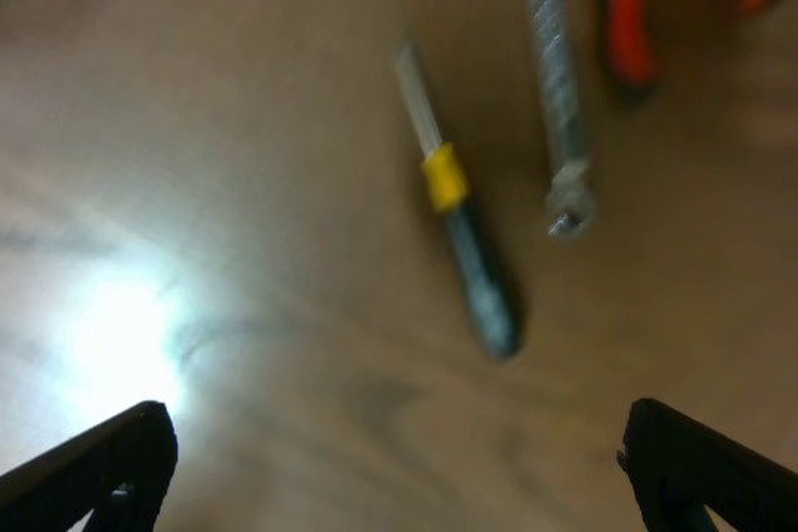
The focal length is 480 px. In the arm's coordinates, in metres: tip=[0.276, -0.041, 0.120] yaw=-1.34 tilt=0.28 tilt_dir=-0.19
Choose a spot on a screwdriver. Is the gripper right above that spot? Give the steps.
Screwdriver: at (448, 189)
Spot straight below the gripper: (357, 290)
Error right in the picture ~ 0.040 m
Error up in the picture ~ 0.047 m
Picture right, in the arm's axes = (cos(yaw), sin(yaw)) = (cos(-1.34), sin(-1.34)) = (0.229, -0.973)
Picture up, in the arm's axes = (-sin(yaw), cos(yaw)) = (0.973, 0.229)
Move = error right * picture right + error up * picture up = 0.040 * (0.229, -0.973) + 0.047 * (0.973, 0.229) = (0.055, -0.028) m
Target = tip + move = (0.276, -0.041) + (0.055, -0.028) = (0.331, -0.069) m
Length of the move = sqrt(0.055**2 + (-0.028)**2) = 0.062 m
Lined up (within 0.02 m)? 0.062 >= 0.02, so no
